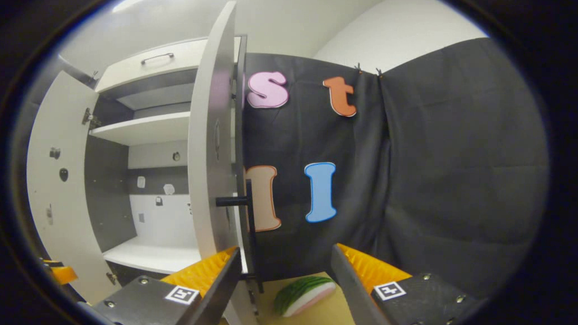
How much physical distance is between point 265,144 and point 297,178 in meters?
0.22

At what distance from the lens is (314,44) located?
70.34 inches

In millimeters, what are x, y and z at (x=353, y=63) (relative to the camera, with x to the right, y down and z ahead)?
(577, -1012, 1296)

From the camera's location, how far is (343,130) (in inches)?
34.25

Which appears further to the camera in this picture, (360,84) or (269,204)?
(360,84)

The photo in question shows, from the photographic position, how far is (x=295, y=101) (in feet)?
2.74

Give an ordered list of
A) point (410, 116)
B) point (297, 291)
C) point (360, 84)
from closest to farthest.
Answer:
point (297, 291), point (410, 116), point (360, 84)

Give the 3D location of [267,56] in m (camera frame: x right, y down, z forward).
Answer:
(-0.114, -0.679, 0.839)

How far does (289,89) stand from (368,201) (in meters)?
0.76

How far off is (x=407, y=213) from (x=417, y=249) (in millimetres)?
223

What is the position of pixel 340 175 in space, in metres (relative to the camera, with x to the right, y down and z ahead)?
(0.249, 0.067, 0.845)

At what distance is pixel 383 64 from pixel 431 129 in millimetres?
716

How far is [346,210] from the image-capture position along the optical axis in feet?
2.74

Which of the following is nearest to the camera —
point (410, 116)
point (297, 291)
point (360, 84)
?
point (297, 291)

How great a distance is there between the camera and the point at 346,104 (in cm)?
88.2

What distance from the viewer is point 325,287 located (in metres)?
0.56

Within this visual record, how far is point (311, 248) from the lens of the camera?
31.91 inches

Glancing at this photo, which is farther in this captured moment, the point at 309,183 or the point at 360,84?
the point at 360,84

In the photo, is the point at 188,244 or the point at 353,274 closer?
the point at 353,274

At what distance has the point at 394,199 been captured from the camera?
31.42 inches

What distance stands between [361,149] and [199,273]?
89.7cm

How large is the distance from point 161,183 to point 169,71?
0.48 meters

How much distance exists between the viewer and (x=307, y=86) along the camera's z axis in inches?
33.84
